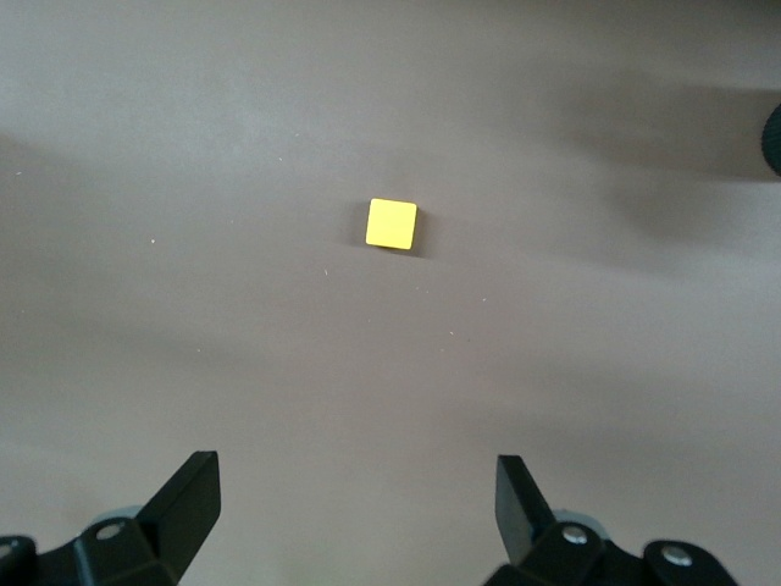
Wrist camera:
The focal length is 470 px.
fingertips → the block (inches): 14.7
